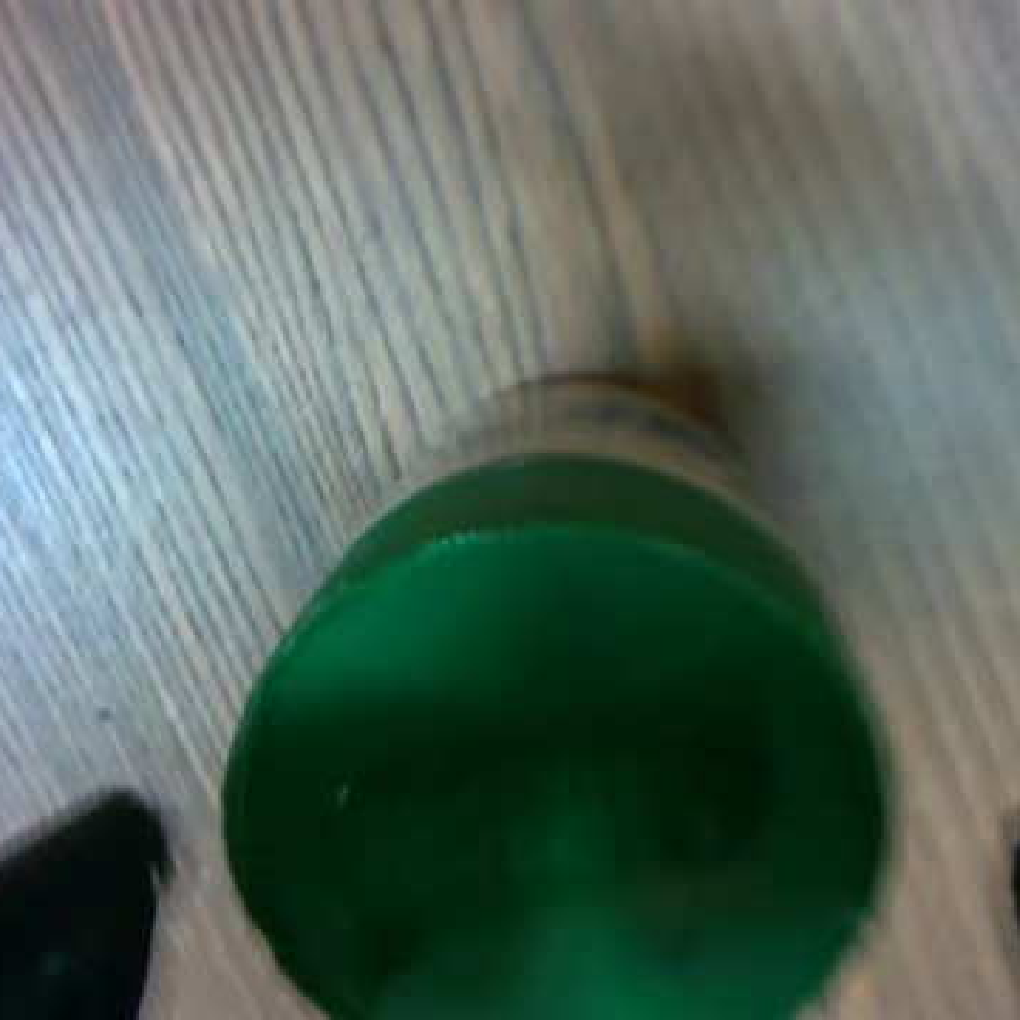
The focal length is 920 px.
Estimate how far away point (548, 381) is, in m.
0.161
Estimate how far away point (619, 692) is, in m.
0.089
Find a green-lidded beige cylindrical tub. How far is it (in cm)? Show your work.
Location: (553, 797)
Edge pixels: (250, 699), (859, 699)
Size in pixels = 859 - 250 = 609 px
True size ≈ 6.1 cm
Distance from the camera = focal length × true size / size in pixels = 920 × 6.1 / 609 = 9.2 cm
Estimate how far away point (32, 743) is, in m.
0.182
